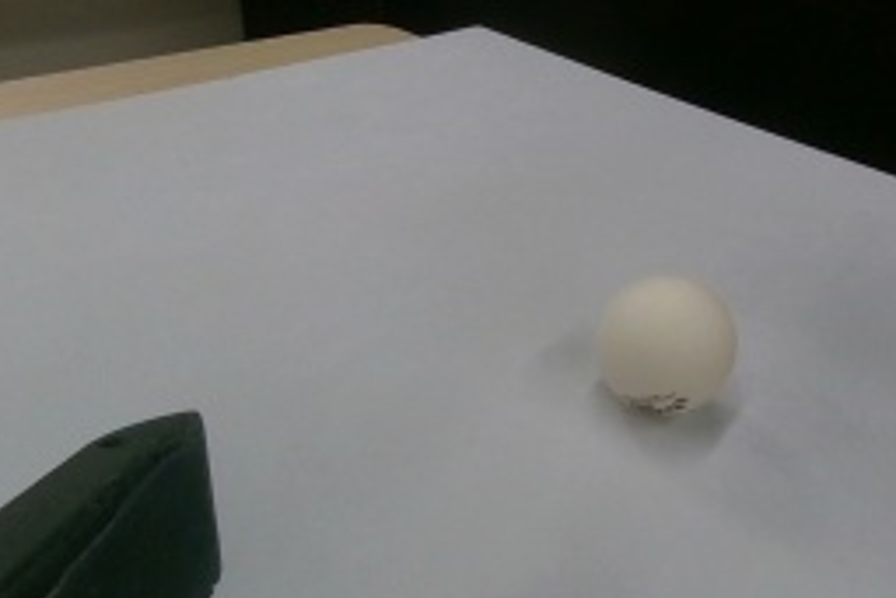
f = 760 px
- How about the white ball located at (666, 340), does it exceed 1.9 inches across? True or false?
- false
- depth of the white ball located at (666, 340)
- 205 millimeters
